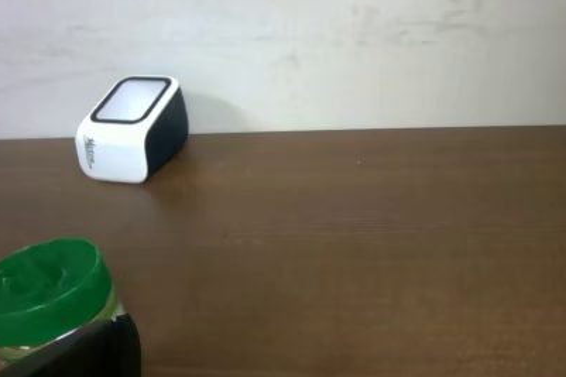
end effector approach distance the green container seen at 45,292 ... 12.2 centimeters
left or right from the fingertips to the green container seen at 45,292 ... Left
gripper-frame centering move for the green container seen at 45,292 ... Left 16.3 centimeters / down 8.4 centimeters
